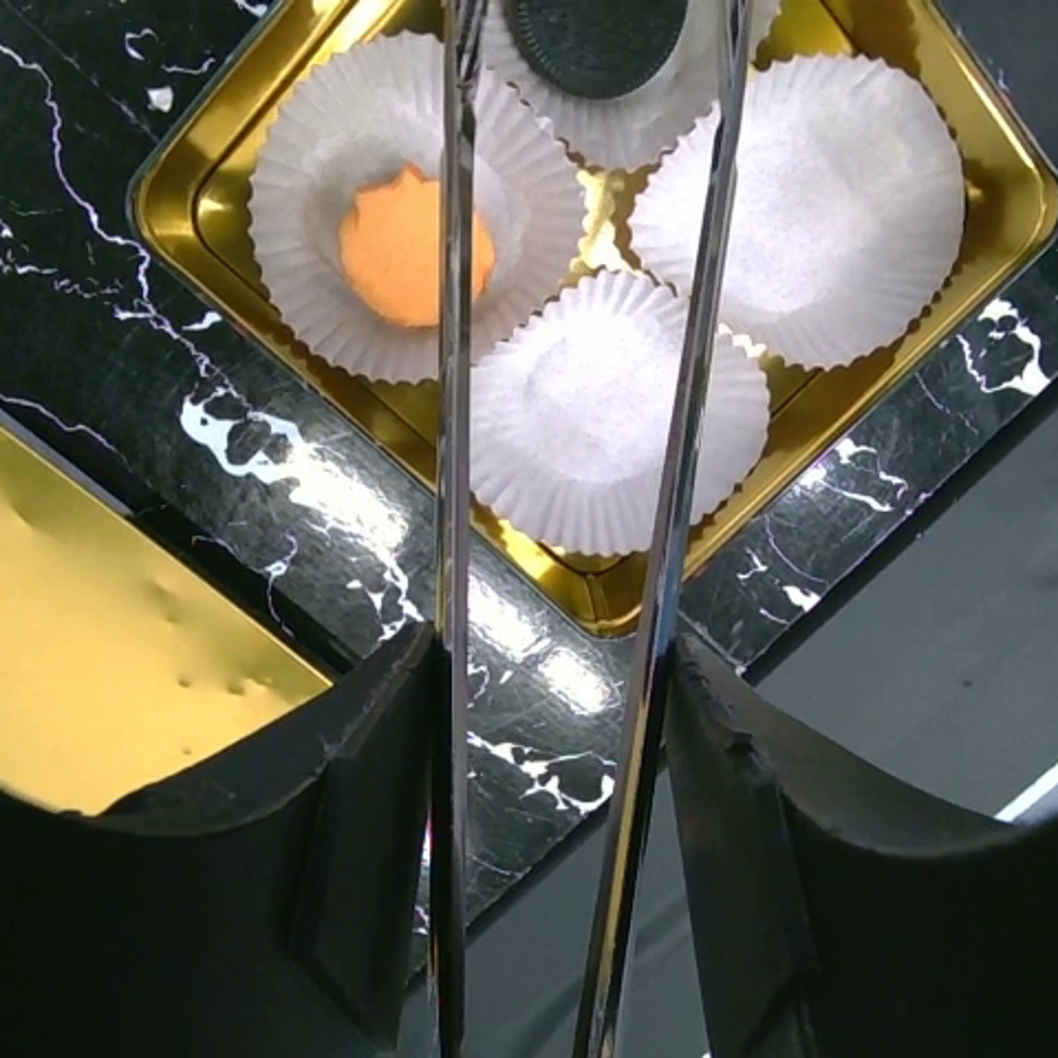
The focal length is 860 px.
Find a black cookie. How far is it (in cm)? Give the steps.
Pixel: (596, 38)
Edge pixels: (519, 50), (673, 50)
Apparent span = 673 − 519 = 154 px
True span ≈ 4.1 cm
Depth = focal length × true span ÷ apparent span = 860 × 4.1 ÷ 154 = 22.9 cm
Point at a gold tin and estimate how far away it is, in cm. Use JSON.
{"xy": [750, 490], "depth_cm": 25.2}
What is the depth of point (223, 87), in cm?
20.2
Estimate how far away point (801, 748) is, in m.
0.093
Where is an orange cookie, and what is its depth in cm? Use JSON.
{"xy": [417, 245], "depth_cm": 23.3}
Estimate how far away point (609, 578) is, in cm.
27.8
